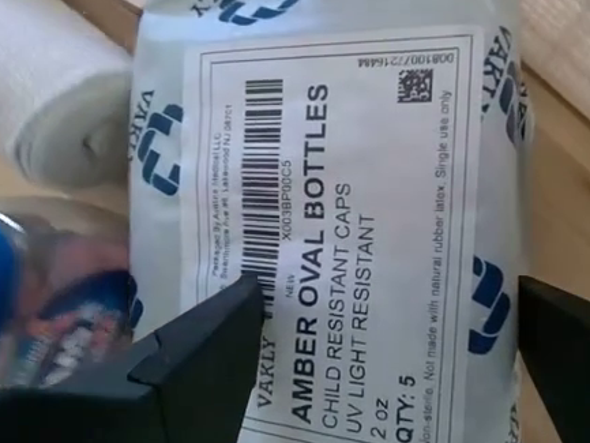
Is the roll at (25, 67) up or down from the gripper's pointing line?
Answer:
Up.
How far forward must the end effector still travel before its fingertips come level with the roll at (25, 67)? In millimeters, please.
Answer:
35 mm.
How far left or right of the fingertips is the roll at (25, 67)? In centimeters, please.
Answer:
Left by 10.3 cm.
